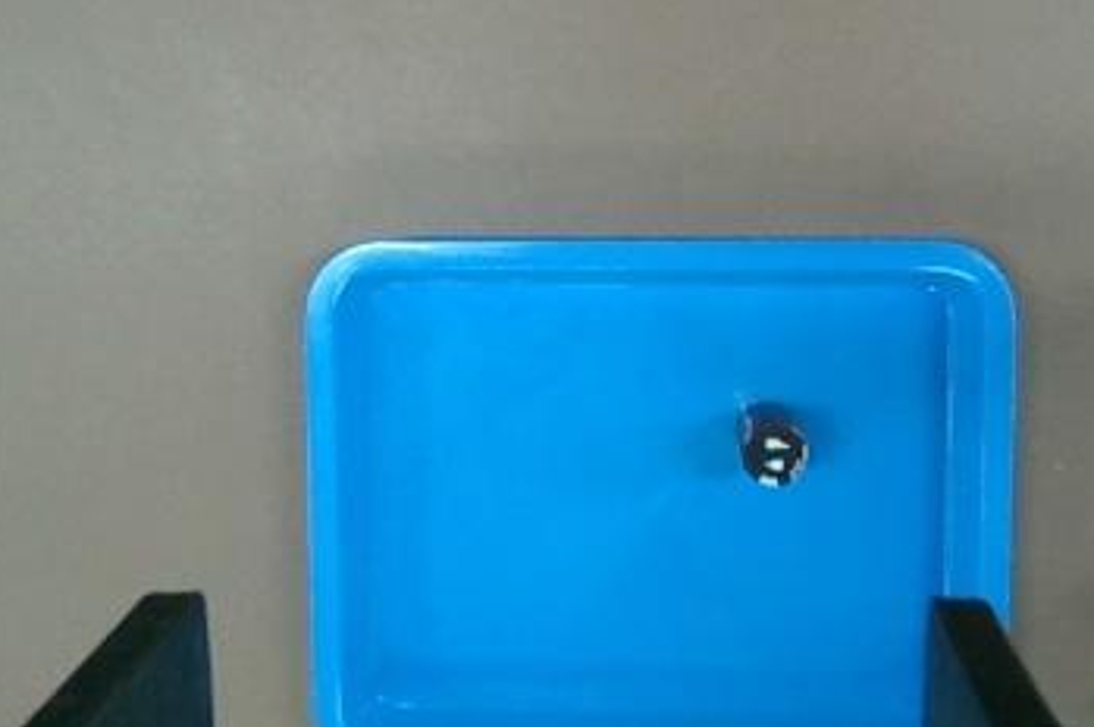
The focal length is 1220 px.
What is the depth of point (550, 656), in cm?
60.7
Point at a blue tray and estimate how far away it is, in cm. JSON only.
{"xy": [565, 600], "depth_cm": 60.5}
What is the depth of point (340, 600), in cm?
58.5
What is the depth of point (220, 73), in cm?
59.8
